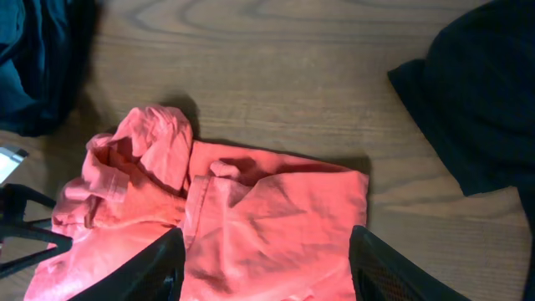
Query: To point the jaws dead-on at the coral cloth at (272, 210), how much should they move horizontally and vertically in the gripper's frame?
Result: 6 mm right, 98 mm down
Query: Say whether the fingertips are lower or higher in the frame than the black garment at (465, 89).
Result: Lower
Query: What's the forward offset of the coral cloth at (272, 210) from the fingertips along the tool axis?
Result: 151 mm
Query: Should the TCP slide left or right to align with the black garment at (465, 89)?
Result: Right
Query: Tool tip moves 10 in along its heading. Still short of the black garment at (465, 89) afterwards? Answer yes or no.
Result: No
